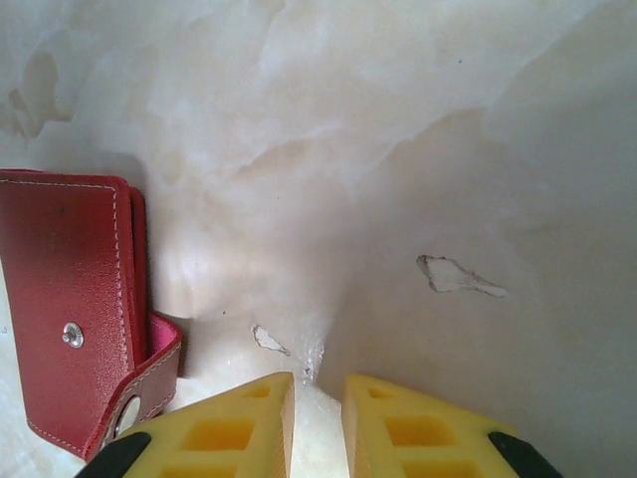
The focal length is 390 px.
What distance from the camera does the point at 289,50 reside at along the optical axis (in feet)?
0.280

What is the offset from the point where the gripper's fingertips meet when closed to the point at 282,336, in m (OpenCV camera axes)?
(-0.010, -0.011, 0.008)

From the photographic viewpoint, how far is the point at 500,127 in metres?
0.066

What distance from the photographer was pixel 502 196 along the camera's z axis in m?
0.068

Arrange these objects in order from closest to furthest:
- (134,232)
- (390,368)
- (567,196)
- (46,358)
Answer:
(567,196), (390,368), (134,232), (46,358)

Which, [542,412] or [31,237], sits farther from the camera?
[31,237]

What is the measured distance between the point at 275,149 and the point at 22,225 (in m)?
0.093

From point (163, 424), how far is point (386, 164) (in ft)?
0.206

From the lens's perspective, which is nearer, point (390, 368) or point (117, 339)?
point (390, 368)

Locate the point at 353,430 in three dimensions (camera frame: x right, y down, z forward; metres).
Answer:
(0.007, 0.038, 0.079)

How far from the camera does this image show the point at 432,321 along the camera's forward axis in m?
0.079

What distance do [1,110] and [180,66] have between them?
0.112 metres

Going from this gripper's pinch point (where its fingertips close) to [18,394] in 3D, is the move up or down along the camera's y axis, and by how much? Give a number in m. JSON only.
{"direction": "down", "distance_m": 0.046}

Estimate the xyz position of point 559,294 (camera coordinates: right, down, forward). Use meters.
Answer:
(0.041, 0.009, 0.066)

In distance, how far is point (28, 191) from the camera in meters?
0.119

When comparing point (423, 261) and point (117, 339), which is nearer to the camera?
point (423, 261)

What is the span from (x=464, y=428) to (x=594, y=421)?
0.076 ft

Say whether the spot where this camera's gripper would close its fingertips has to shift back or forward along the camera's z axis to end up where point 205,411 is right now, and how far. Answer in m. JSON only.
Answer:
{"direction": "back", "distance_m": 0.022}

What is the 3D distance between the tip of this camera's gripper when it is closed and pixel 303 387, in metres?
0.008

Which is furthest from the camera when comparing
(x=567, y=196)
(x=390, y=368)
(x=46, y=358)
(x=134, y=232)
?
(x=46, y=358)

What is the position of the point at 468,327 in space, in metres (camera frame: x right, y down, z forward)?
(0.029, 0.016, 0.075)

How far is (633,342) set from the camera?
6.2 centimetres

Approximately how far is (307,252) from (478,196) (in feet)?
0.131

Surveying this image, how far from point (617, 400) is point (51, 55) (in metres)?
0.184

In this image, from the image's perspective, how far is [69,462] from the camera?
0.188m

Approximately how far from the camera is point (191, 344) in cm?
12.1

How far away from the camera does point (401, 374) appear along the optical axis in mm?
85
